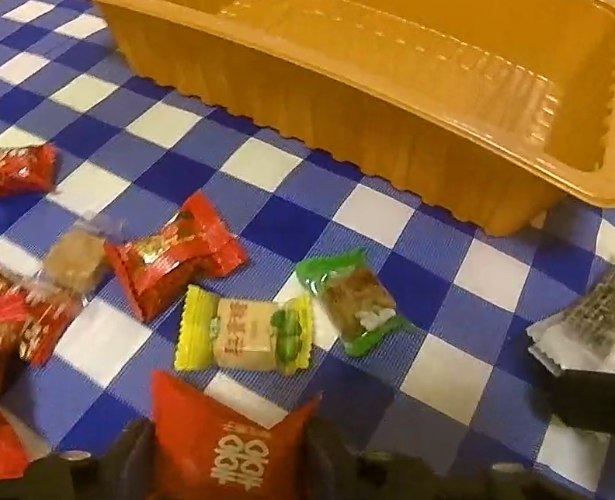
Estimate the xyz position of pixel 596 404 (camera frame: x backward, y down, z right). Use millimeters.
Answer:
(-153, 44, 87)

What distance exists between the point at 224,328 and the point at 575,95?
0.237 metres

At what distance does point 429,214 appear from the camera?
24.9cm

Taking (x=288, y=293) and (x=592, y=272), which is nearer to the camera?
(x=288, y=293)

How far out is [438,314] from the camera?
0.709ft

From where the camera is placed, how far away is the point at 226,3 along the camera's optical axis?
35.1 cm

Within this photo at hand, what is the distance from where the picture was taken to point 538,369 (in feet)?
0.672

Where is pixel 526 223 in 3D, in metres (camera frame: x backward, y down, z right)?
(-0.254, -0.013, 0.101)

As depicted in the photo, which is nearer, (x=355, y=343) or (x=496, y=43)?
(x=355, y=343)

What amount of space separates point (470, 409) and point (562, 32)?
10.00 inches

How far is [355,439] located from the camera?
0.181 metres

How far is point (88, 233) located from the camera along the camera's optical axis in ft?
0.697

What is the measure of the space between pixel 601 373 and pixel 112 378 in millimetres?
158

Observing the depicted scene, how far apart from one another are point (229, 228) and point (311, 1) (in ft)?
0.714

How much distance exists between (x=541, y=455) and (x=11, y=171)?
0.237m

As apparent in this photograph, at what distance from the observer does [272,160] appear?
261 mm

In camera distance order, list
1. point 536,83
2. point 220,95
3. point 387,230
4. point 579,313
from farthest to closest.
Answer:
point 536,83
point 220,95
point 387,230
point 579,313

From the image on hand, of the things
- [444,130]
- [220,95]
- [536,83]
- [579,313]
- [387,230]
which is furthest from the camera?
[536,83]

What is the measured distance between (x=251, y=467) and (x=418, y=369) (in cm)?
8.5

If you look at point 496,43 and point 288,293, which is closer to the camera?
point 288,293

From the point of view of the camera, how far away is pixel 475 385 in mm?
198

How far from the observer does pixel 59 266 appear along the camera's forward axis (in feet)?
0.651

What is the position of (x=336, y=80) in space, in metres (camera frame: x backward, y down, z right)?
(-0.217, -0.065, 0.012)
